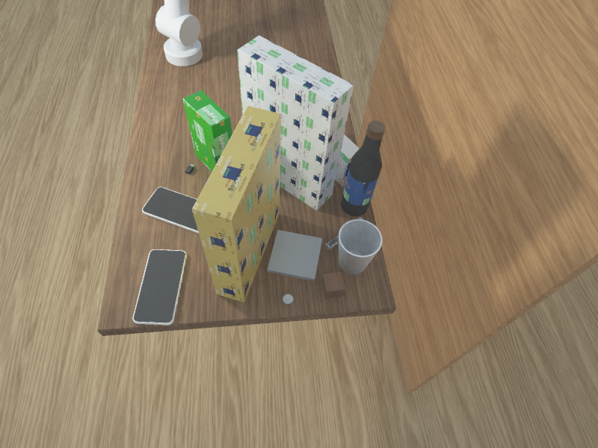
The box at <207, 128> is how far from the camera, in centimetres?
Approximately 79.8 cm
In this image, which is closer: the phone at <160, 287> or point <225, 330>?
The phone at <160, 287>
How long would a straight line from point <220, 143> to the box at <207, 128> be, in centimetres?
Approximately 4.3 cm
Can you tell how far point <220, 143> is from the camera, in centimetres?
Approximately 82.7 cm
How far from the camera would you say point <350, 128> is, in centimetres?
Approximately 102.5 cm
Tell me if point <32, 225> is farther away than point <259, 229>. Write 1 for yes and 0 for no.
1
